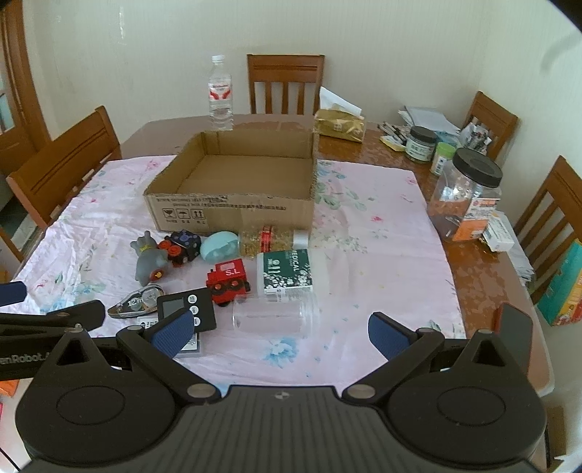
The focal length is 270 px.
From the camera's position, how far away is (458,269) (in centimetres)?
36.4

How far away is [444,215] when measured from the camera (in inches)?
15.73

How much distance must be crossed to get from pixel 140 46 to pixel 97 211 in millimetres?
1290

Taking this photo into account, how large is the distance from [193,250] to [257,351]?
0.558 feet

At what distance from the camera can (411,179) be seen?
1.735 ft

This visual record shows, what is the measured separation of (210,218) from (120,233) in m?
0.179

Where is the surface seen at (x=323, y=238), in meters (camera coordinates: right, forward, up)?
(0.063, 0.406, 0.017)

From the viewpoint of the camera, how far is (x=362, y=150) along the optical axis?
2.030ft

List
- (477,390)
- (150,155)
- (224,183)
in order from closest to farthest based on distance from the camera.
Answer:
(477,390) < (224,183) < (150,155)

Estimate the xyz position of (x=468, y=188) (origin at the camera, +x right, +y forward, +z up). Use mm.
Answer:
(284, 333, 93)

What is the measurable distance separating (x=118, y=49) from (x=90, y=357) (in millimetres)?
1790

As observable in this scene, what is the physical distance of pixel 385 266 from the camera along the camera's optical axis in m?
0.369

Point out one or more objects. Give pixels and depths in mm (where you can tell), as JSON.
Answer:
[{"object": "clear jar", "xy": [273, 317]}, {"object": "black toy car", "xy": [184, 246], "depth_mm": 360}, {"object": "black timer", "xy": [205, 311], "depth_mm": 296}, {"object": "water bottle", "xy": [220, 95]}, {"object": "green-labelled box", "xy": [286, 271], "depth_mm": 313}, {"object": "blue egg", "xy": [218, 247], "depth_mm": 365}]

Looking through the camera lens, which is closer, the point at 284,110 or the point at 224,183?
the point at 224,183

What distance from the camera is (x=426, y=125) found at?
106.0cm

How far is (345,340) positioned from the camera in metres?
0.296

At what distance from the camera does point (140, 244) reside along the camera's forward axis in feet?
1.129

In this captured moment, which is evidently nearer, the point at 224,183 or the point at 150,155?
the point at 224,183
